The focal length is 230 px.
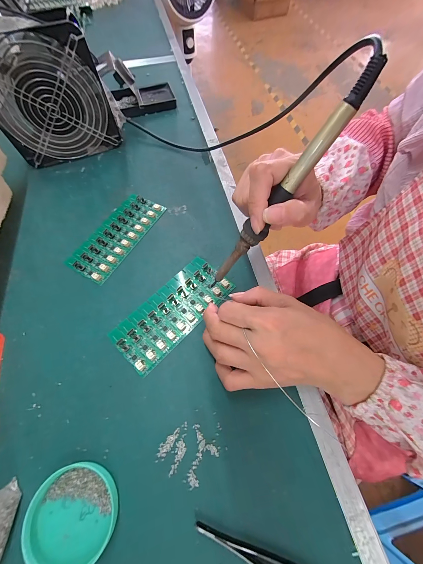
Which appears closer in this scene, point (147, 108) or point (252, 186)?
point (252, 186)

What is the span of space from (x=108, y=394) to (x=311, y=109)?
2.238 metres

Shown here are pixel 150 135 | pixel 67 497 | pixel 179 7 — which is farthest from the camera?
pixel 179 7

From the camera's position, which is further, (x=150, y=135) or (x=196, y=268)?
(x=150, y=135)

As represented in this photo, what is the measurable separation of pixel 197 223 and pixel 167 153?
0.162 m

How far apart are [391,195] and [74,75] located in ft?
1.356

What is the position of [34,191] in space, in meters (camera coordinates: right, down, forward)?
(-0.269, -0.138, 0.356)

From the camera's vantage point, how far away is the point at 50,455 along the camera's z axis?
20.7cm

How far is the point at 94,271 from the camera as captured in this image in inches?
11.42

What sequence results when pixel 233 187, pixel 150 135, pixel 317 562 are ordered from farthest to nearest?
1. pixel 150 135
2. pixel 233 187
3. pixel 317 562

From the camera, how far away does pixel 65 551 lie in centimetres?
17.7

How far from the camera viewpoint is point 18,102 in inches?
11.88

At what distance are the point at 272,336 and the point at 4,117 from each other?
43.6cm

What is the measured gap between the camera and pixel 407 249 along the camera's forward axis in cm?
21.6

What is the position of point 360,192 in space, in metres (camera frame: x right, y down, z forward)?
(0.187, -0.112, 0.293)

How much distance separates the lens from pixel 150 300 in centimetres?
27.3

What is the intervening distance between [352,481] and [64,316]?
316 millimetres

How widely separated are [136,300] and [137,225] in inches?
4.24

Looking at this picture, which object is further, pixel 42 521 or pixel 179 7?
pixel 179 7

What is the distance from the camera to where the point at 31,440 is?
0.214m

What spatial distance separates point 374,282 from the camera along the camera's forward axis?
10.37 inches

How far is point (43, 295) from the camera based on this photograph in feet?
0.910

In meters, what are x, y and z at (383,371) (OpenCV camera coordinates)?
(0.141, 0.073, 0.191)
